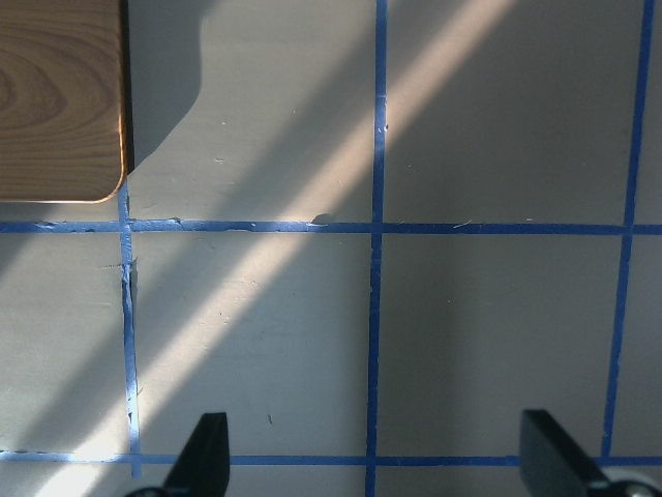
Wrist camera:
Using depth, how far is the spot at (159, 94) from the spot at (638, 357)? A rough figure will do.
0.53 metres
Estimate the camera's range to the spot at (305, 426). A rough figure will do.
0.48 metres
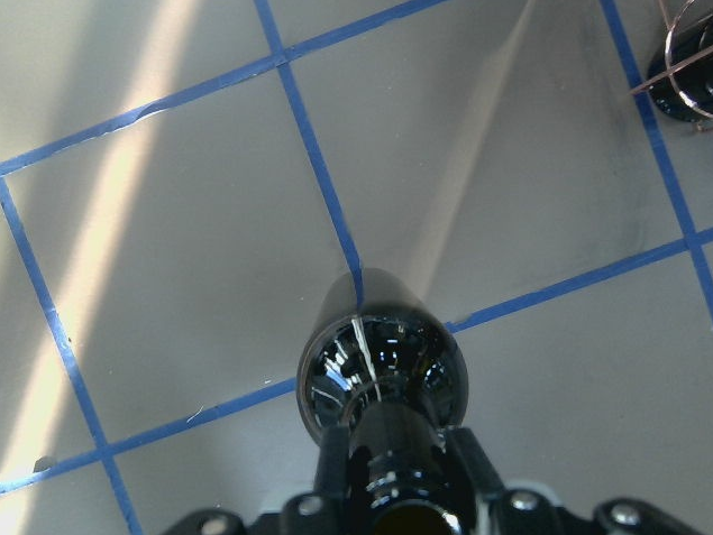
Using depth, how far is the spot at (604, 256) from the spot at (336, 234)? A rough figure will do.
0.20 metres
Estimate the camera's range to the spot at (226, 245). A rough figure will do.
0.40 metres
